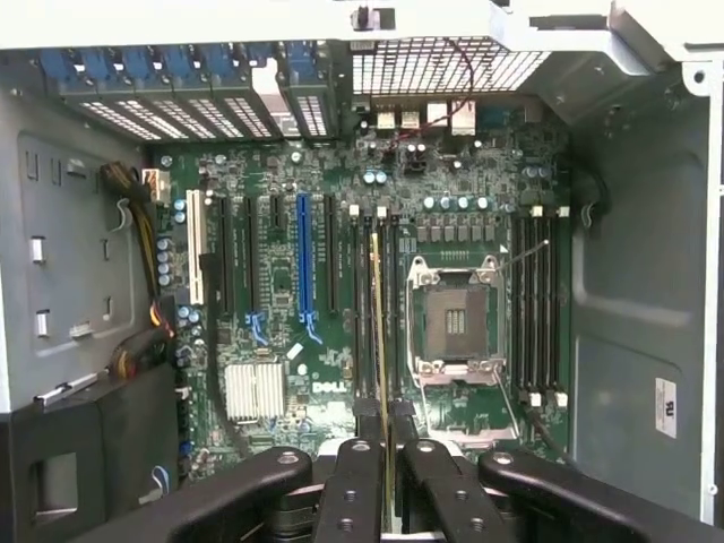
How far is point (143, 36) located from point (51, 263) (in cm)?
12.9

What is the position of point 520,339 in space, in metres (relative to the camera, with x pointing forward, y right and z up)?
(0.350, 0.126, -0.050)

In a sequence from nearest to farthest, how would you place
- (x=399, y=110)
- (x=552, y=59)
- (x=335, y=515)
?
1. (x=335, y=515)
2. (x=552, y=59)
3. (x=399, y=110)

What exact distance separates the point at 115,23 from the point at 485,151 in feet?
0.84

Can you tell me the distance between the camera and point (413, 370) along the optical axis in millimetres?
350

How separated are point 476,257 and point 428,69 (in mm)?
145

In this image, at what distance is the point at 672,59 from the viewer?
197 mm

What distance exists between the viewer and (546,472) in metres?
0.10

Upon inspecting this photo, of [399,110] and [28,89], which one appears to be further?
[399,110]

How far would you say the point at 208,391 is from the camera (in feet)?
1.16

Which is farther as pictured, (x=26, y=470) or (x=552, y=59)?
(x=552, y=59)

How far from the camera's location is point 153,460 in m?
0.29

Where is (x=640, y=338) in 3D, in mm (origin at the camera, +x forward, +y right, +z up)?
(268, 170, -38)

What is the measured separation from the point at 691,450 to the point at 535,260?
163mm

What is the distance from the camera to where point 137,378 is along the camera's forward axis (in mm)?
280

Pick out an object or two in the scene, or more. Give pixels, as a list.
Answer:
- ram (377, 341)

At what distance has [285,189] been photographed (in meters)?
0.34

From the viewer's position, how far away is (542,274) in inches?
13.69
